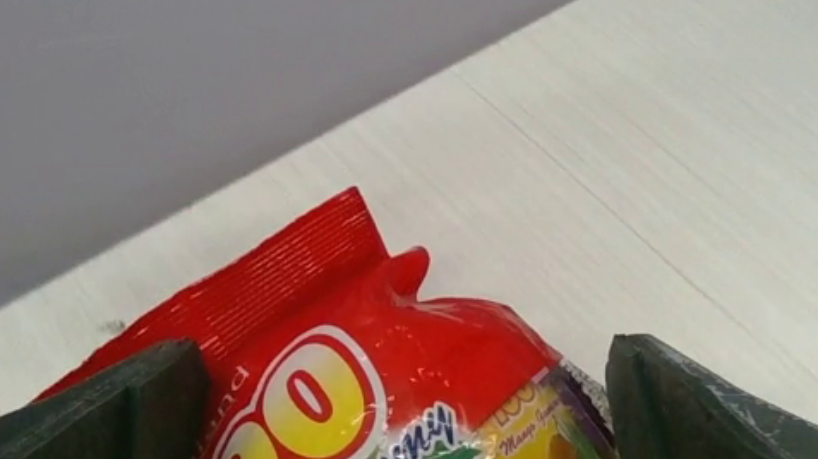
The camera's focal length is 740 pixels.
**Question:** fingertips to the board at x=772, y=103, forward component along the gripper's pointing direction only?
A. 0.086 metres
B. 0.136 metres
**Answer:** B

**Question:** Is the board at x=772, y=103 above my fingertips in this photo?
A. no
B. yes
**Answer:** B

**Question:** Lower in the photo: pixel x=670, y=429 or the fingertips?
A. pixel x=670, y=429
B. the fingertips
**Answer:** A

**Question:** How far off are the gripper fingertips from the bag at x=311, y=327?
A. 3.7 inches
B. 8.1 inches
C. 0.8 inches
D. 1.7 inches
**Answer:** C

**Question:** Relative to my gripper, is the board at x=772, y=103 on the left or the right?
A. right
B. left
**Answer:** A

